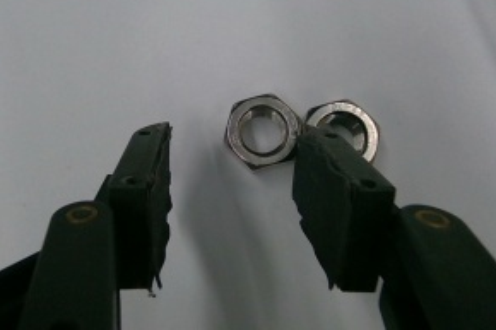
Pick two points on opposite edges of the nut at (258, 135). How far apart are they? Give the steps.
Real span: about 2.1 cm
Endpoints: (238, 156), (287, 106)
Apparent span = sqrt((287 - 238)^2 + (156 - 106)^2) = 70 px
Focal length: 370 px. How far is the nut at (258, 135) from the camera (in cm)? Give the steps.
Distance from the camera = focal length * real span / apparent span = 370 * 2.1 / 70 = 11.1 cm
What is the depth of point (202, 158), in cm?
12.2
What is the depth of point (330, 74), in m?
0.122
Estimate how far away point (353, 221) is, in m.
0.066
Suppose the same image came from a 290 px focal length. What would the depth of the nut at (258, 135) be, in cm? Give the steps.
Distance from the camera = focal length * real span / apparent span = 290 * 2.1 / 70 = 8.7 cm
